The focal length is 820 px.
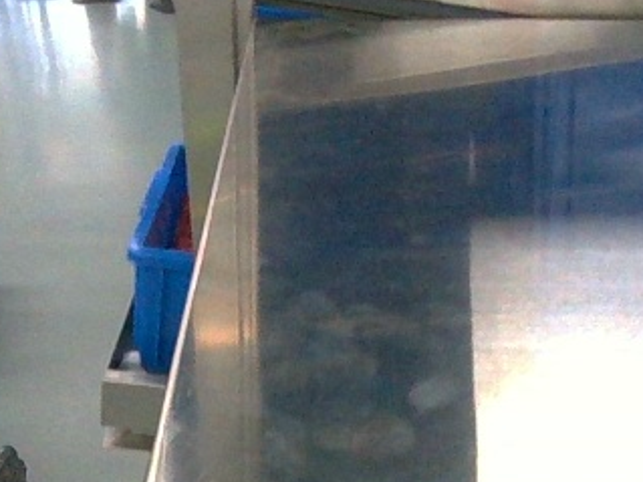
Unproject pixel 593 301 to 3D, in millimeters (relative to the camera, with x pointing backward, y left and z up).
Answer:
(-291, -97, -22)

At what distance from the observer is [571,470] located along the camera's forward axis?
0.214m

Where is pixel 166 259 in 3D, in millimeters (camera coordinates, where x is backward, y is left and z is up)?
(-918, 176, -22)

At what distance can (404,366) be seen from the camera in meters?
0.254

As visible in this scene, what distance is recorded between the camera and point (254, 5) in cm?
70.5

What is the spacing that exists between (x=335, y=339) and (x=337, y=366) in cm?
1.5

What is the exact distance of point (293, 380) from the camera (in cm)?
24.4

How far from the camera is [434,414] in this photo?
0.766 feet

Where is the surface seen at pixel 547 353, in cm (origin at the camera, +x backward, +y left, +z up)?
(-26.1, -7.2, -3.7)

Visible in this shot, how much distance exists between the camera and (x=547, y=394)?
242 mm

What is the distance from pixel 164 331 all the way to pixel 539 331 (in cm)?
74.1

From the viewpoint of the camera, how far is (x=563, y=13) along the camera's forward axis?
0.729 meters

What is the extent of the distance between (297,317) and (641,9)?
582mm

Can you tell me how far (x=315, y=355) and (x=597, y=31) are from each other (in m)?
0.514

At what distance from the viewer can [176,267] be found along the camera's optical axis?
910 millimetres

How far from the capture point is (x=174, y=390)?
23.7 cm
